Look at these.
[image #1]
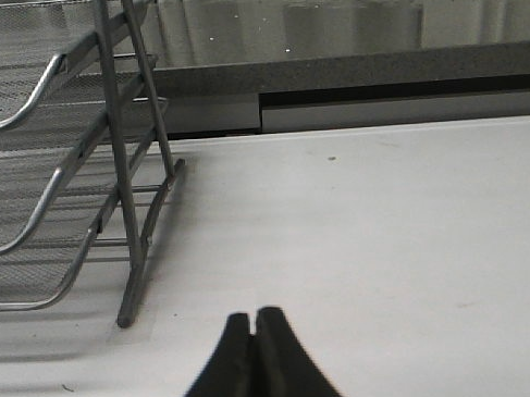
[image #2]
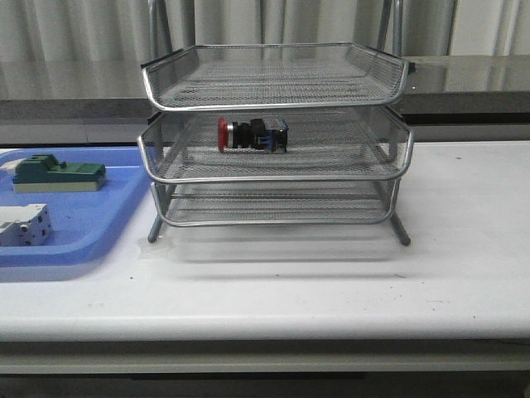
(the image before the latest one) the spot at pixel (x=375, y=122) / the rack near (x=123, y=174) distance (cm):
39
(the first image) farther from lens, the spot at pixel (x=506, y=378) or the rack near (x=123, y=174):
rack near (x=123, y=174)
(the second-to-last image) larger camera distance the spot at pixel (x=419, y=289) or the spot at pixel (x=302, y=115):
spot at pixel (x=302, y=115)
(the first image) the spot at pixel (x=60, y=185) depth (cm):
32
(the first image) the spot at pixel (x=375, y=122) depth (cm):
70
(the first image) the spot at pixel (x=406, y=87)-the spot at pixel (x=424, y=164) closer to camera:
spot at pixel (x=424, y=164)
